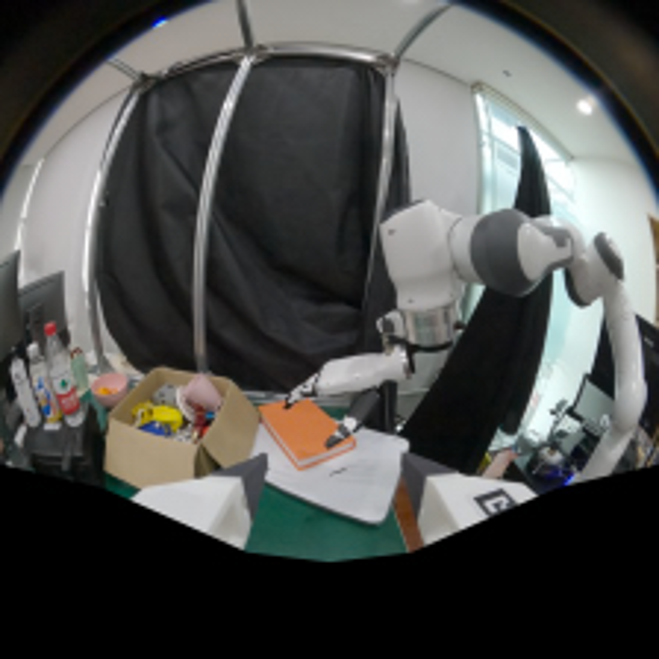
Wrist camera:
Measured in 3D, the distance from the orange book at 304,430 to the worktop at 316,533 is 26.9 cm.
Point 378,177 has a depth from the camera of 62.1 cm.
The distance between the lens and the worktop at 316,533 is 35.8 cm.
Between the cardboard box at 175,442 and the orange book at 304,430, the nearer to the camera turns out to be the cardboard box.
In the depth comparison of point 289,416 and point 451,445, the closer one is point 289,416.
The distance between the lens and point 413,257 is 27.8 cm.
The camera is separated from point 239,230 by 68.6 cm.
